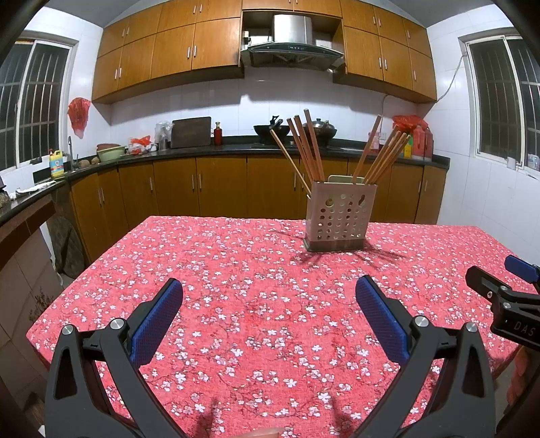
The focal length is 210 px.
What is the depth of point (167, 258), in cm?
36.7
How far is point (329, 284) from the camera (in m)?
0.31
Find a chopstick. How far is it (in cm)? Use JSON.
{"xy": [355, 174], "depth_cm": 39.4}
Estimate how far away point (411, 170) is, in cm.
148.6
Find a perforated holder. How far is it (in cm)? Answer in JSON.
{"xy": [340, 206], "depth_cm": 37.6}
